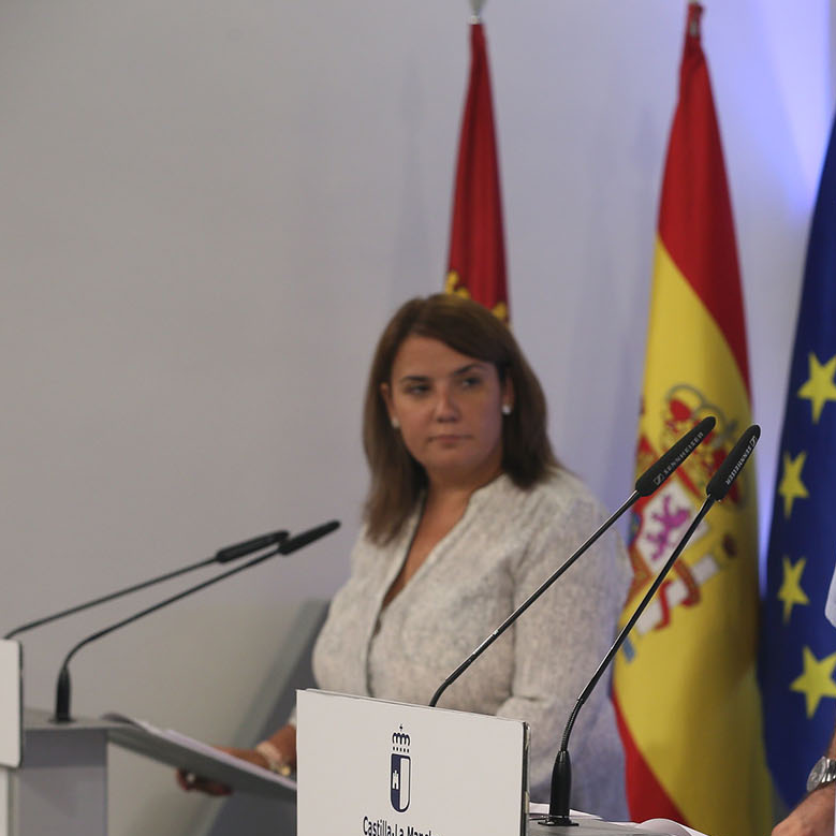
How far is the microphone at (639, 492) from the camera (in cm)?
332.6
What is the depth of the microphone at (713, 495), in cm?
322.8
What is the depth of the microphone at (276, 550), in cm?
406.5
